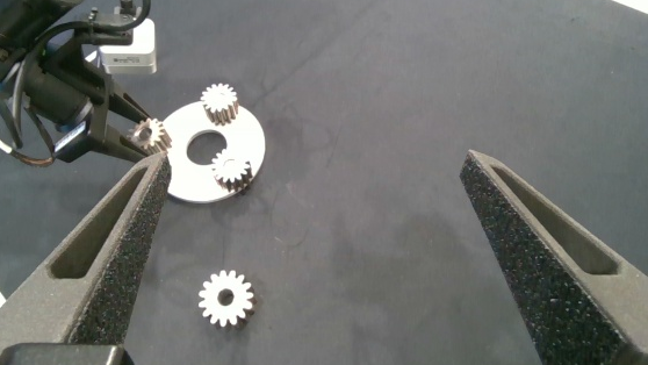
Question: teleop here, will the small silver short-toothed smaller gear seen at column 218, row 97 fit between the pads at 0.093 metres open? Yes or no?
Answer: yes

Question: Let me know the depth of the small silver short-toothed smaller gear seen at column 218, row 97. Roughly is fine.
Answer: 0.45 metres

